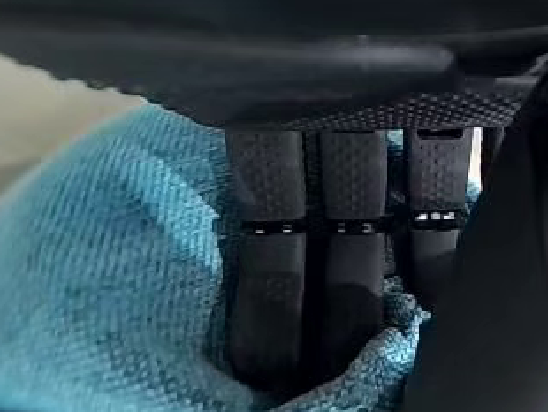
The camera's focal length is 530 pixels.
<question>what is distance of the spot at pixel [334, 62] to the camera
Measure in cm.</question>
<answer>Around 6.4 cm</answer>
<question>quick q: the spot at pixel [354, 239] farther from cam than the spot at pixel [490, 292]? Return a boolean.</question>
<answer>True</answer>
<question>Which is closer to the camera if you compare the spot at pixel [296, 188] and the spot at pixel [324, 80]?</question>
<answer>The spot at pixel [324, 80]</answer>
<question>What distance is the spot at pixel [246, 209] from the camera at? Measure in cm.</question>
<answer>Around 10.5 cm</answer>
